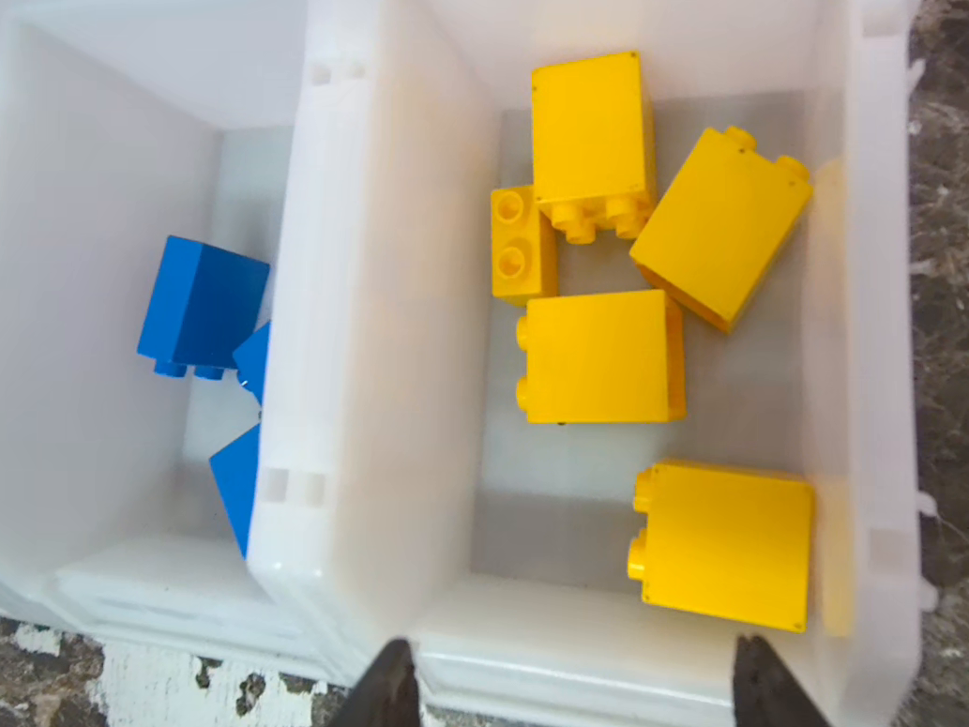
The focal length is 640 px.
To start with the leftmost of the two items in the image, which should the arm pick up, the small yellow lego located at (718,557) or the blue lego located at (211,283)?
=> the blue lego
In a left-to-right mirrored copy of this picture, which half holds the small yellow lego located at (718,557): right or left?
=> left
Suppose the blue lego located at (211,283) and the bigger yellow lego located at (592,112) swapped positions. From the camera's view, which side of the blue lego located at (211,283) would the bigger yellow lego located at (592,112) sit on, left or right?
=> left
